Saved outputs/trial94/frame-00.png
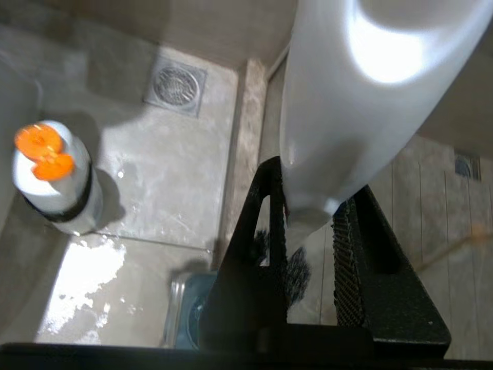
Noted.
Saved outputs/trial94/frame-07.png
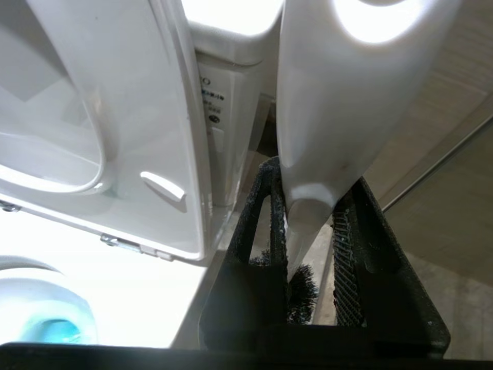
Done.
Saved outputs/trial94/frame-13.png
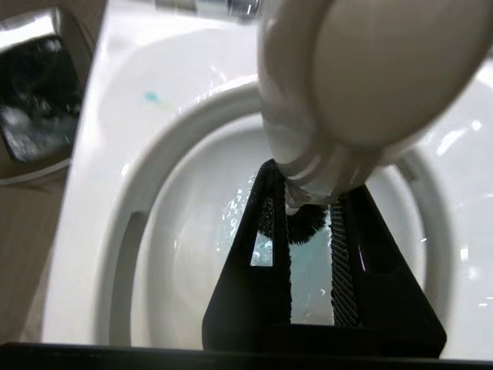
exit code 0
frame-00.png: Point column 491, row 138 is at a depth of 72.9 cm.
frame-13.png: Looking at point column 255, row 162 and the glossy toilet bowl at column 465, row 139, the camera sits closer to the glossy toilet bowl at column 465, row 139.
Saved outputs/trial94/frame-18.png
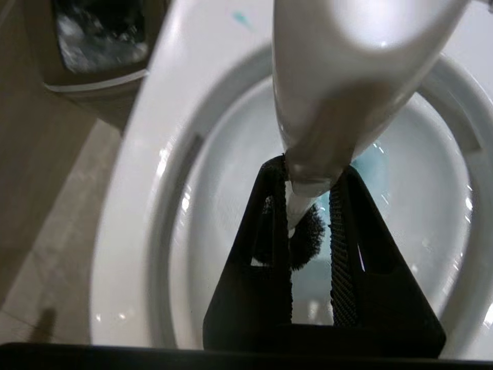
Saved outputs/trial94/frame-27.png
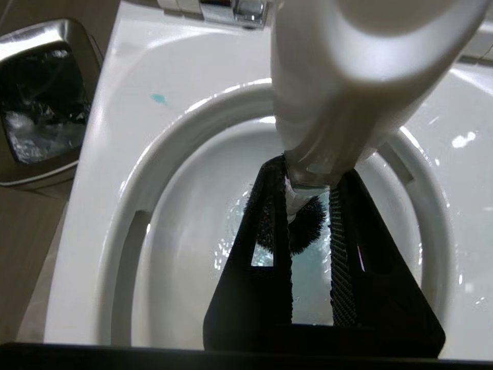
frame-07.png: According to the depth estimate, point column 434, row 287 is 86.1 cm from the camera.
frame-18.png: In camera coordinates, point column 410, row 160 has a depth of 36.1 cm.
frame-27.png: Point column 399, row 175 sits 32.2 cm from the camera.
